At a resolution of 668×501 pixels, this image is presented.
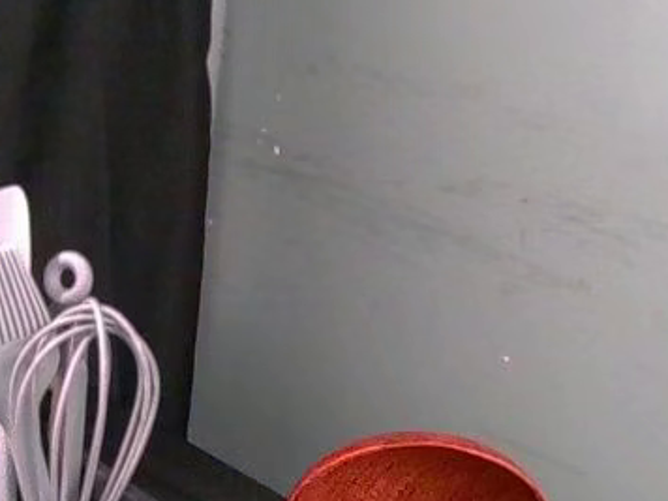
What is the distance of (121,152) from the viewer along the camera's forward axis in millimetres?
869

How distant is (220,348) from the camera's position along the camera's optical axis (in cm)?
96.8

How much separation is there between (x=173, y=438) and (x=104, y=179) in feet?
1.281

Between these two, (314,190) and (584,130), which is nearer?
(584,130)

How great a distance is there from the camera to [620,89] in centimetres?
64.4

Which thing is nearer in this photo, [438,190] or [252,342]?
[438,190]

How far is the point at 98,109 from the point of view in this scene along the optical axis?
840 mm

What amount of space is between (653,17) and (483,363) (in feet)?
1.198

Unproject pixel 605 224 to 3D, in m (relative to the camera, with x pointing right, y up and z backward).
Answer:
(0.249, 0.024, -0.671)

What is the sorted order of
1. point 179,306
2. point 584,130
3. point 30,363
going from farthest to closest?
point 179,306 > point 584,130 > point 30,363

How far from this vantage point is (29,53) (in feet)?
2.559

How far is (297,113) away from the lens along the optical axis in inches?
33.04

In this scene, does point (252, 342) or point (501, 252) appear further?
point (252, 342)

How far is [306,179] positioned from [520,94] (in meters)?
0.265

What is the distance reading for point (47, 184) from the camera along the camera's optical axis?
2.771 ft

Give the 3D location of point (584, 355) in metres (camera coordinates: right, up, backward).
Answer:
(0.242, -0.102, -0.703)

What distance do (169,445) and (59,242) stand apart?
0.382 metres

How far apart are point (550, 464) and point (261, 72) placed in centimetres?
53.3

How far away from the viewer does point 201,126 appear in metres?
0.877

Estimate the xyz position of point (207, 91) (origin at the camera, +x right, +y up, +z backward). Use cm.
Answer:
(-14.7, 18.6, -87.3)

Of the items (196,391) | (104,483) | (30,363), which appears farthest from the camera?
(196,391)

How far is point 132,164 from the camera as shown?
0.877m

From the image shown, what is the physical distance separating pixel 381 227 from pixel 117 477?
57.0cm
